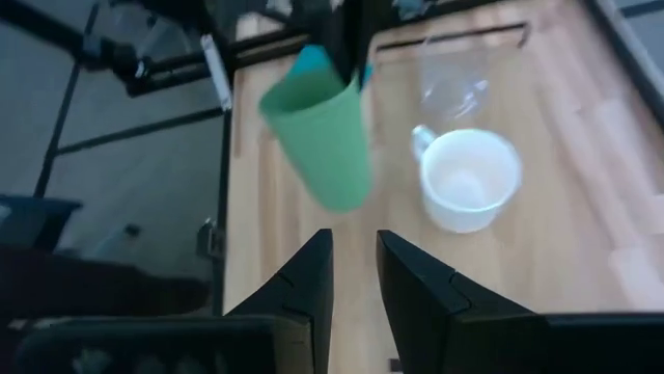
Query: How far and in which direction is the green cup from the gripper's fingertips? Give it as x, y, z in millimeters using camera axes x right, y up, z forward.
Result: (-34, 64, 139)
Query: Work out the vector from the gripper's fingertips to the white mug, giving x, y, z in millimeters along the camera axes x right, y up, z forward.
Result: (130, 45, 234)
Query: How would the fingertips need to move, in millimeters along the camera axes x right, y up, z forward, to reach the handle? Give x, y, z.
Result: (91, 76, 263)
